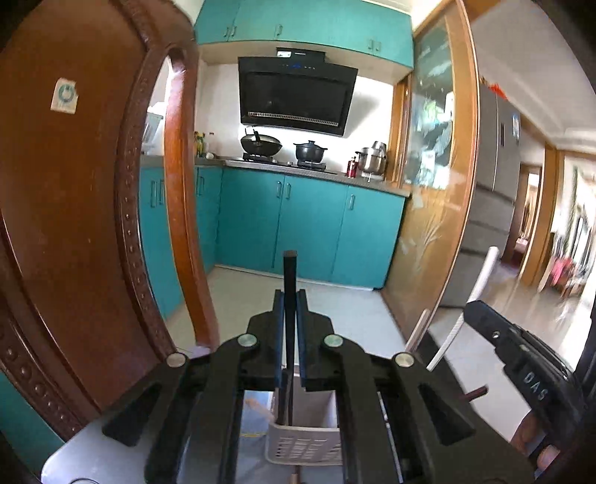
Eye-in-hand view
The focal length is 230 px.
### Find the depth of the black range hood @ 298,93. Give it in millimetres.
Around 1503 millimetres

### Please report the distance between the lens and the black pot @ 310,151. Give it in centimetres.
Around 157.8 centimetres

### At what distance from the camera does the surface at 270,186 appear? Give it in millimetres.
Around 1453 millimetres

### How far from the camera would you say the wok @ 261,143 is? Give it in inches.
Around 58.7 inches

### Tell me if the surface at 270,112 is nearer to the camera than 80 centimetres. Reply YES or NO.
NO

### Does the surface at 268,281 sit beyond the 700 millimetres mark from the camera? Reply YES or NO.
YES

